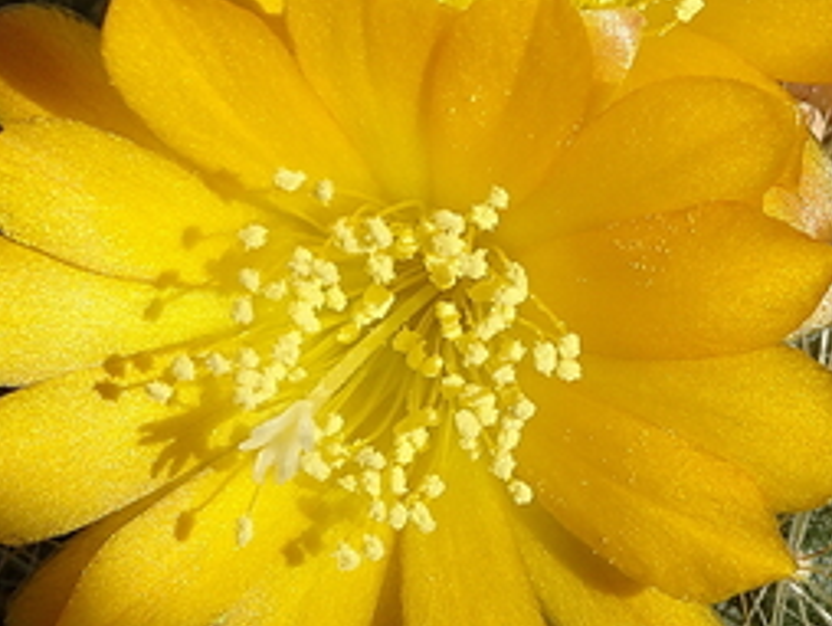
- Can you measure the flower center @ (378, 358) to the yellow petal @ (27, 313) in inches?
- ~0.6 in.
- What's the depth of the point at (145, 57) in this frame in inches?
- ~4.3 in.
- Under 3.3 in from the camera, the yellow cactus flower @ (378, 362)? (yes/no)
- No.
